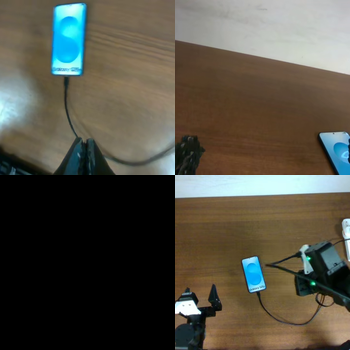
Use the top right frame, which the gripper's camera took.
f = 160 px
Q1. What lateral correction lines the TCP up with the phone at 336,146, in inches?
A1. right 4.8 in

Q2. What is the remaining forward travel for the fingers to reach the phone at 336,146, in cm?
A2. ~15.9 cm

